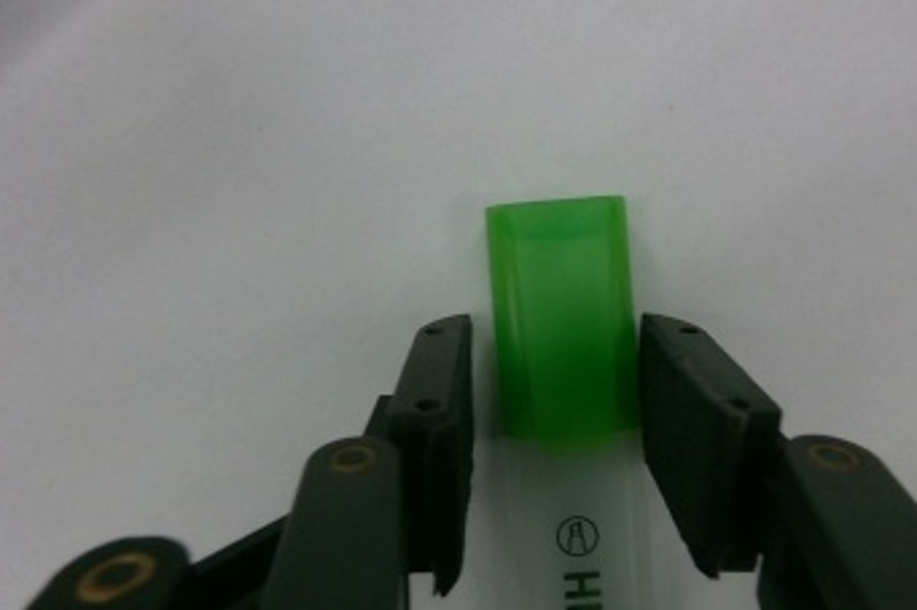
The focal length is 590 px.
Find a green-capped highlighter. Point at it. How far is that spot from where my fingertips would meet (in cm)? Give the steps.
Where the fingertips would meet: at (558, 361), depth ≈ 11.4 cm
Green-capped highlighter: at (557, 240), depth ≈ 9.2 cm
Ahead = object depth - fingertip depth = 9.2 - 11.4 = -2.2 cm
Right of the fingertips ≈ -0.2 cm
Down from the fingertips ≈ -2.0 cm
Straight-line distance = sqrt(ahead^2 + right^2 + down^2) = sqrt((-2.2)^2 + (-0.2)^2 + (-2.0)^2) = 3.0 cm
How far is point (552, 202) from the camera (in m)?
0.093
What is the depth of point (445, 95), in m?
0.109
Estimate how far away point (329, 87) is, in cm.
10.8
